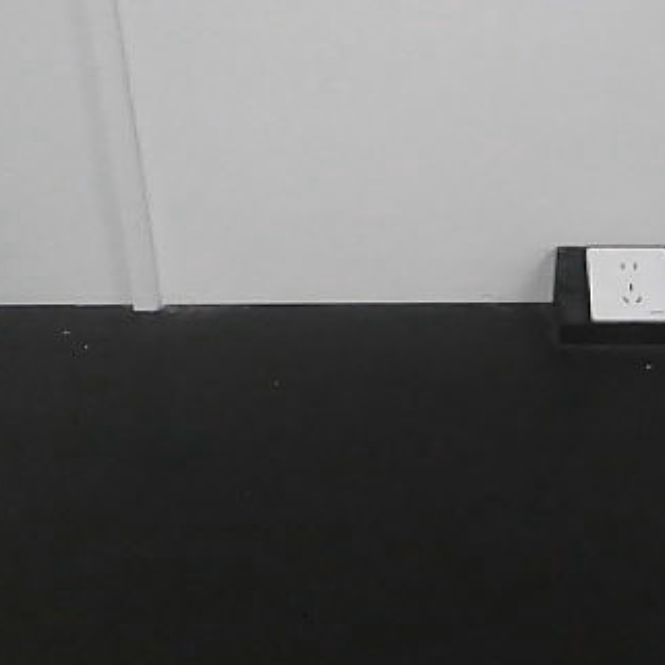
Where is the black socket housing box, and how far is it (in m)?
(603, 295), 1.027 m
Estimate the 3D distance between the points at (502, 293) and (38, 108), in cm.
50.7
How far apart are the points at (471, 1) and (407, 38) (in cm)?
7.1
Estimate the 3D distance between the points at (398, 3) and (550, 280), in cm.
32.9
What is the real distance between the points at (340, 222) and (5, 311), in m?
0.381
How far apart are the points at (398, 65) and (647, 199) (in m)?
0.285
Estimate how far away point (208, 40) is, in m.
0.983
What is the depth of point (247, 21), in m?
0.974
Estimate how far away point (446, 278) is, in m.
1.096
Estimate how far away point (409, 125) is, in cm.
102.4
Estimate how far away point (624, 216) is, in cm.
106.4
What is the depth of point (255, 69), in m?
0.990
